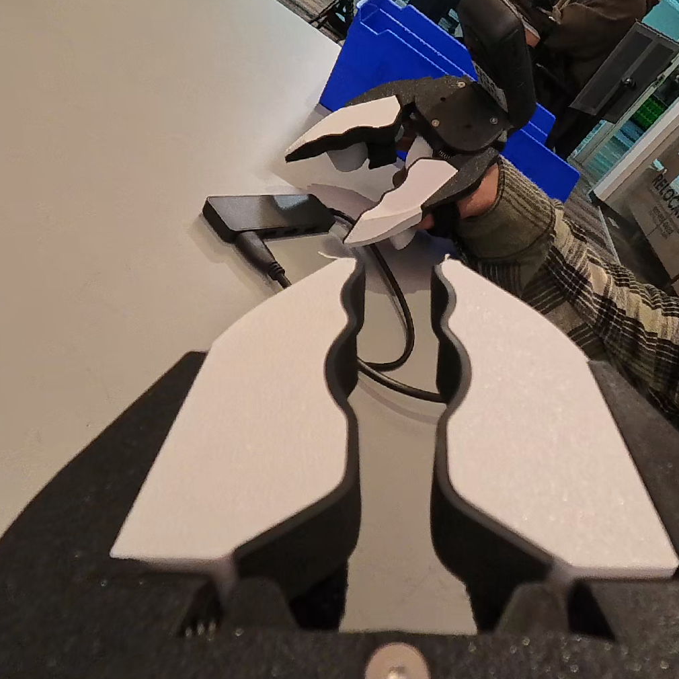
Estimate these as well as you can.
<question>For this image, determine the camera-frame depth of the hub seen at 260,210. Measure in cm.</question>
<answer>About 36.0 cm.</answer>
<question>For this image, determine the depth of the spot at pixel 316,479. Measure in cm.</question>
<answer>About 7.4 cm.</answer>
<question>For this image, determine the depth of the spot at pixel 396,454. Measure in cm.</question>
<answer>About 29.5 cm.</answer>
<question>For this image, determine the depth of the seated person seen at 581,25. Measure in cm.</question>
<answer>About 172.6 cm.</answer>
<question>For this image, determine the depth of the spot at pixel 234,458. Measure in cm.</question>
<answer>About 7.8 cm.</answer>
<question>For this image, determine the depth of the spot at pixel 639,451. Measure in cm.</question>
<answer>About 7.4 cm.</answer>
